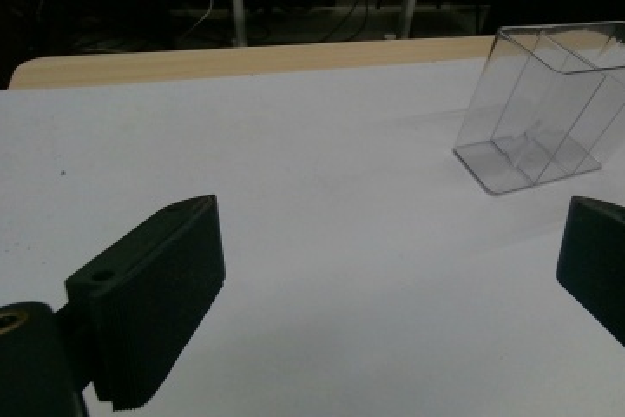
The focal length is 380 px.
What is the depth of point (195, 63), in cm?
39.0
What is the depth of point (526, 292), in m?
0.231
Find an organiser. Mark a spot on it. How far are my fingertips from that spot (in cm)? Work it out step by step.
Where the fingertips would meet: at (400, 215), depth ≈ 11.2 cm
Organiser: at (554, 108), depth ≈ 23.2 cm
Forward = object depth - fingertip depth = 23.2 - 11.2 = 12.0 cm
Right of the fingertips ≈ 10.6 cm
Down from the fingertips ≈ -6.4 cm
Total distance = √(forward² + right² + down²) = √(12.0² + 10.6² + (-6.4)²) = 17.2 cm
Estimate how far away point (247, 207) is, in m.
0.246
